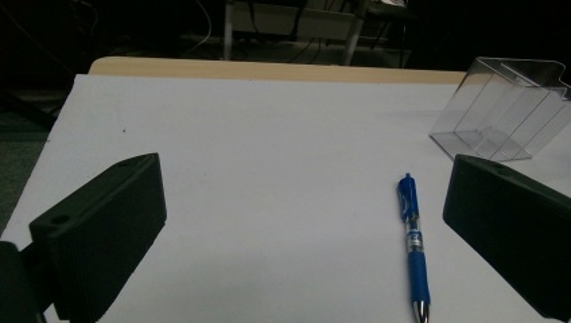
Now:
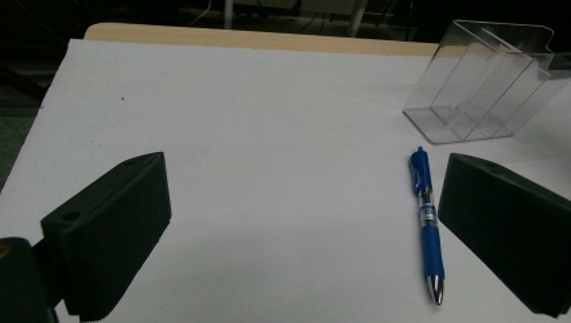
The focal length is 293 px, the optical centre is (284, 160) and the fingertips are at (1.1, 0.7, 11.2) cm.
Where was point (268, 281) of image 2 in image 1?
[257, 307]
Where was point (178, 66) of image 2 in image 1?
[177, 98]
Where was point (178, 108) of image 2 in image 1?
[177, 138]
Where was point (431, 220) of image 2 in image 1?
[417, 245]
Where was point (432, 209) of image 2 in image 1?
[419, 234]
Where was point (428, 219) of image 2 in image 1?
[415, 245]
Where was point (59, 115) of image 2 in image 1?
[64, 148]
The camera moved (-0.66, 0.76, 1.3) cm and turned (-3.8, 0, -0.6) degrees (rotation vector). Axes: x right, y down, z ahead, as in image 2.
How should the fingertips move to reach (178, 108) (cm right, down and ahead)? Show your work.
Same point in image 1: (177, 138)
Lens distortion: small
With the camera's turn undone = (177, 138) rotated by (3.8, 0, 0.6) degrees = (177, 117)
Disparity in y = 117 - 108 = 9 px, too small to triangulate
Depth by eye ≈ 26.5 cm
Right of the camera = (x - centre x) * depth / focal length = (178 - 284) * 26.5 / 293 = -9.6 cm
Down from the camera = (y - centre y) * depth / focal length = (108 - 160) * 26.5 / 293 = -4.7 cm
From the fingertips = (right, down, depth) - fingertips = (-9.6, -4.7, 26.5) - (1.1, 0.7, 11.2) = (-10.7, -5.4, 15.3) cm
If I closed now, would that point be between the fingertips? no
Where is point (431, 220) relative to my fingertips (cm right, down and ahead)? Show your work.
Same point in image 1: (417, 245)
Lens distortion: small
With the camera's turn undone = (417, 245) rotated by (3.8, 0, 0.6) degrees = (414, 226)
Disparity in x = 414 - 431 = -17 px
Pixels from centre = 414 - 284 = 130 px
Depth = (focal length * move right - pixels from centre * move ahead) / disparity = (293 * (-0.66) - 130 * 1.3) / (-17) = (-193.38 - 169) / (-17) = -362.38 / (-17) = 21.3 cm
Right of the camera = (x - centre x) * depth / focal length = (431 - 284) * 21.3 / 293 = 10.7 cm
Down from the camera = (y - centre y) * depth / focal length = (220 - 160) * 21.3 / 293 = 4.4 cm
From the fingertips = (right, down, depth) - fingertips = (10.7, 4.4, 21.3) - (1.1, 0.7, 11.2) = (9.6, 3.7, 10.1) cm
If I closed now, would that point be between the fingertips? no
